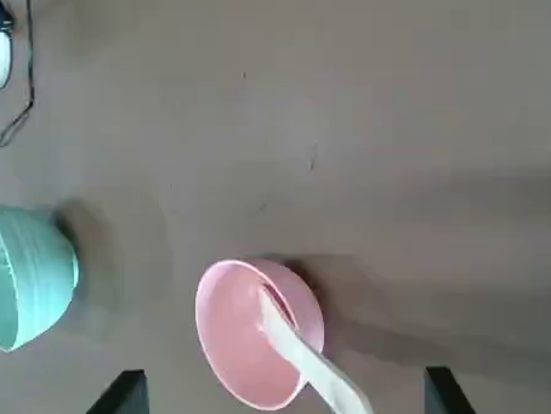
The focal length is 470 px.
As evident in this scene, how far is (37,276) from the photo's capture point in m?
0.604

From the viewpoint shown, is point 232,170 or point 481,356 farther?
point 232,170

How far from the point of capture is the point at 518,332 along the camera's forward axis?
273 millimetres

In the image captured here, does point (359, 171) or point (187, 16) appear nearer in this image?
point (359, 171)

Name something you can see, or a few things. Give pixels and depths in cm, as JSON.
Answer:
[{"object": "pink bowl", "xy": [256, 332], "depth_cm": 41.6}, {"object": "wooden spoon", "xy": [322, 369], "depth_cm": 27.3}]

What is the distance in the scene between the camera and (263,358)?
0.403 meters

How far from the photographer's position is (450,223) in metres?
0.293

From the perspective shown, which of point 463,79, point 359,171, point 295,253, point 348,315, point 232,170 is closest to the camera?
point 463,79

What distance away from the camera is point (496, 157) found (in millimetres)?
266

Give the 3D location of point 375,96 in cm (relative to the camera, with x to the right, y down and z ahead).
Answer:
(6.9, -7.5, 31.6)

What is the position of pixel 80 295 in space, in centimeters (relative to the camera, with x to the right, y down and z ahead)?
(-27.9, 12.8, 70.0)

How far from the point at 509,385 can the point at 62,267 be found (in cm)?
56.2

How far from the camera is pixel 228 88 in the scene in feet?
1.365

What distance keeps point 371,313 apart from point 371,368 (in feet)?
0.146

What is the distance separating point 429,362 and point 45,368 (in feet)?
2.486

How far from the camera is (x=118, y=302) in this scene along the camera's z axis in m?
0.625

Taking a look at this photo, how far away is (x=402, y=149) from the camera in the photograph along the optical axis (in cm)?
30.9

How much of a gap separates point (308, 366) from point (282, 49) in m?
0.235
